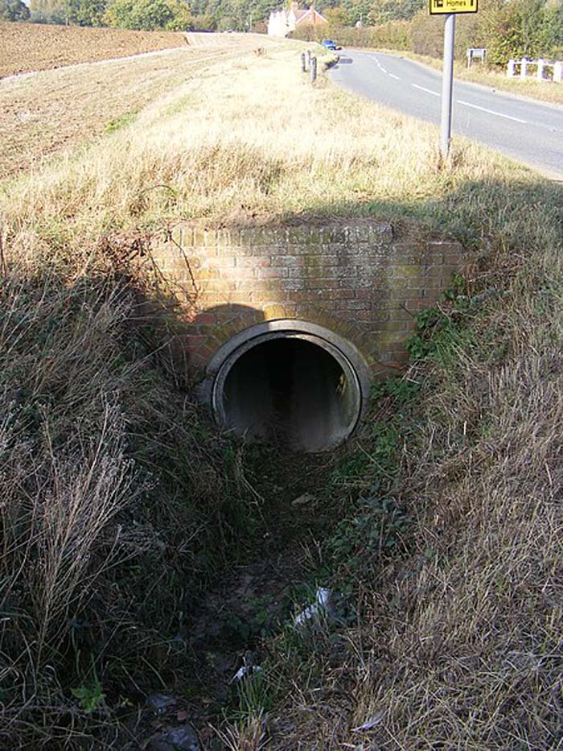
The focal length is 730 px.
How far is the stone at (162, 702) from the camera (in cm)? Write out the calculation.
Endpoints: (147, 702), (176, 702)
Actual size ≈ 13.9 cm
Size in pixels = 176 - 147 = 29 px
Distance from the camera = focal length · actual size / size in pixels = 730 · 13.9 / 29 = 349.9 cm
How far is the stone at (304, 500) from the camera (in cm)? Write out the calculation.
Endpoints: (291, 503), (315, 496)
Actual size ≈ 20.1 cm
Size in pixels = √((315 - 291)² + (503 - 496)²) = 25 px
Distance from the camera = focal length · actual size / size in pixels = 730 · 20.1 / 25 = 586.9 cm
